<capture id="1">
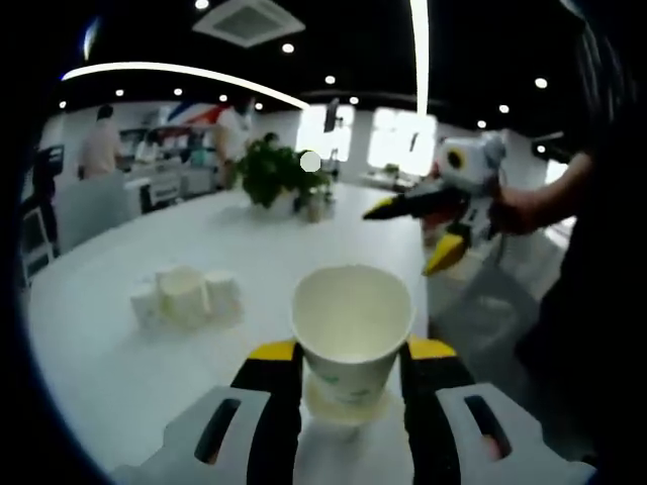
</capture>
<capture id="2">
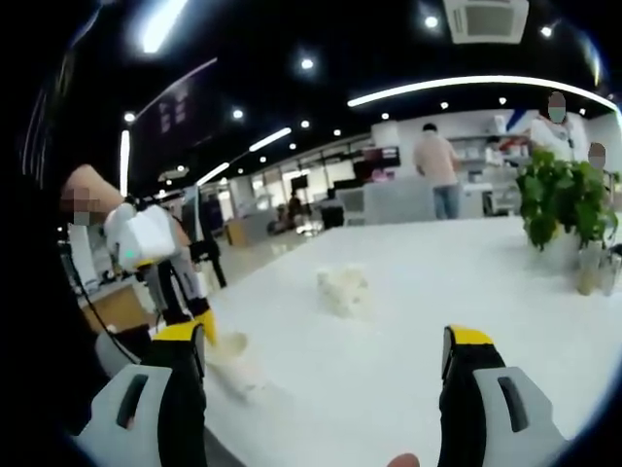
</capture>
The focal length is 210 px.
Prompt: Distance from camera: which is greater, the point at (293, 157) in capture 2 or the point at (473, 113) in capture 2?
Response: The point at (293, 157) in capture 2

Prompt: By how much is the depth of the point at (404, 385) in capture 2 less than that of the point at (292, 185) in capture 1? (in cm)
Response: 54.2 centimeters

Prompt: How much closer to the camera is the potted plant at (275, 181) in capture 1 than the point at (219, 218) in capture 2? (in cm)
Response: 465.5 centimeters

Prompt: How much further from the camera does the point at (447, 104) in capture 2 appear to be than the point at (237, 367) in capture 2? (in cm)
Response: 326.1 centimeters

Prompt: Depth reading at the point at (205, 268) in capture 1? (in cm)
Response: 42.6 centimeters

